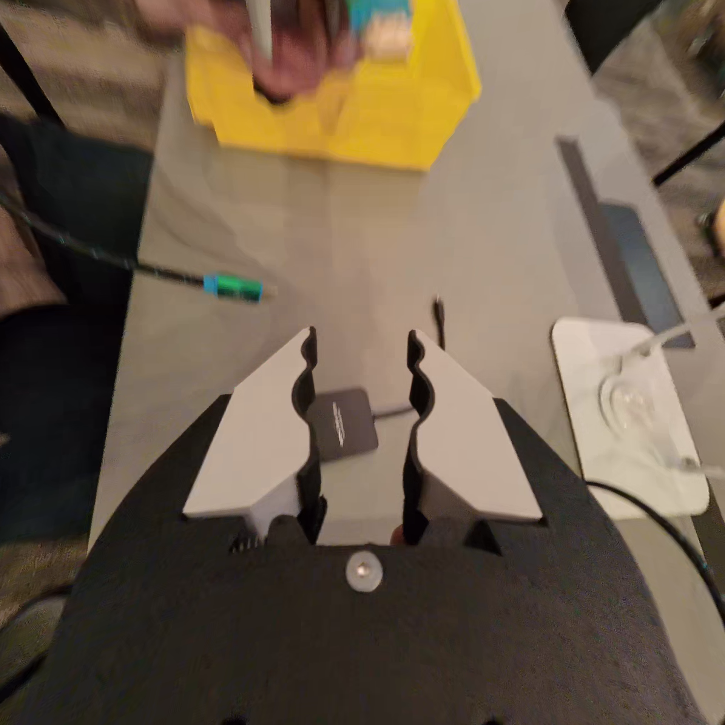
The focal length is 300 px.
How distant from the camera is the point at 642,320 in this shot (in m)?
0.420

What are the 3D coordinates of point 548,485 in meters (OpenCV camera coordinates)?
(0.042, 0.027, 0.068)

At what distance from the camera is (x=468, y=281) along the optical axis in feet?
1.224

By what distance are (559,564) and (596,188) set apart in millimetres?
643

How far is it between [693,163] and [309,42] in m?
3.103

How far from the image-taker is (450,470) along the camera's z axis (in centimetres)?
7.1

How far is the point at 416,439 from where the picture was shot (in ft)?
0.258

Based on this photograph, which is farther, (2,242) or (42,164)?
(42,164)

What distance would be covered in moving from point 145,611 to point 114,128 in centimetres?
166.0

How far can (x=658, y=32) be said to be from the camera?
257.7 centimetres

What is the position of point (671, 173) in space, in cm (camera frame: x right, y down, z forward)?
(138.8, -85.1, 136.6)

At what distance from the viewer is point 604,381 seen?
0.361 meters

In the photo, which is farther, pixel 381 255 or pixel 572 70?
pixel 572 70

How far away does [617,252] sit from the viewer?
0.454m

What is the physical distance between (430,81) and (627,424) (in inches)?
19.60

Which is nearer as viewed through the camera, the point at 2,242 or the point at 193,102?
the point at 2,242

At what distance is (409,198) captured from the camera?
0.395 meters

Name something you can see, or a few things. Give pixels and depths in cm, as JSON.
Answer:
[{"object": "grey table", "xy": [353, 235], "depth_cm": 35.6}, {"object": "yellow bin", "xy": [333, 110], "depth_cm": 32.2}, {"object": "dark flat box", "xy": [343, 423], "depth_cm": 27.3}]
